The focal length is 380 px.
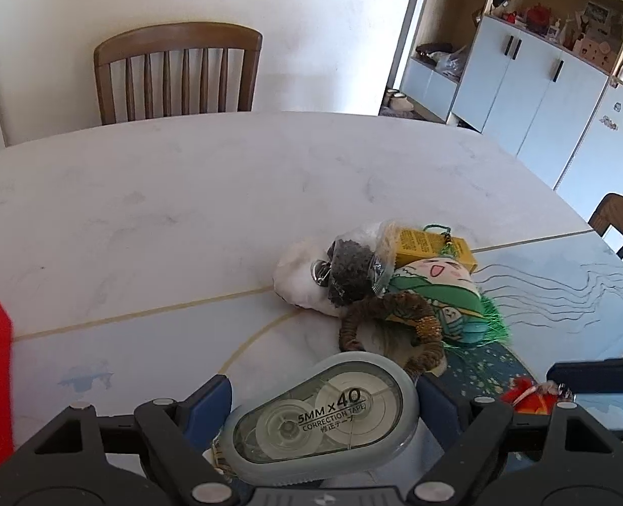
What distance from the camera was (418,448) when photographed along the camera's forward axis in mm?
191

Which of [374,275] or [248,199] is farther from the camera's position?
[248,199]

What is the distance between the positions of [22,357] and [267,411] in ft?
0.597

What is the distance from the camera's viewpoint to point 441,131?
55.8 cm

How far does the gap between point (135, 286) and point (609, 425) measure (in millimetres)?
385

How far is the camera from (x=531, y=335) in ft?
0.896

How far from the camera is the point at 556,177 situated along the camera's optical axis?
6.077 ft

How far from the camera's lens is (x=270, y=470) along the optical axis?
0.369ft

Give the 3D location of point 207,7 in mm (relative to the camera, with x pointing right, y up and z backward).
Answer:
(-296, 706, -889)

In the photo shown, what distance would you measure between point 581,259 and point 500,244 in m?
0.134

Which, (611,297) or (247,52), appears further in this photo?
(247,52)

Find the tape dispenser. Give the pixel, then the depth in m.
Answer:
(322, 418), 0.128 m

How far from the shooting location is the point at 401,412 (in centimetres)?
12.1

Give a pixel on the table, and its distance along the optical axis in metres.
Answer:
(135, 196), 0.321 metres

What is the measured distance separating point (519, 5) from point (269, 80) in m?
2.179

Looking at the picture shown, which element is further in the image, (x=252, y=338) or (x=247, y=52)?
(x=247, y=52)

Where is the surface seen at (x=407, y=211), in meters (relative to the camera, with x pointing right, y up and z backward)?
(0.095, 0.042, -0.367)

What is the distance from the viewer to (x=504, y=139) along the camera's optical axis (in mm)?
2158

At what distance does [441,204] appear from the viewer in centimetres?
39.1
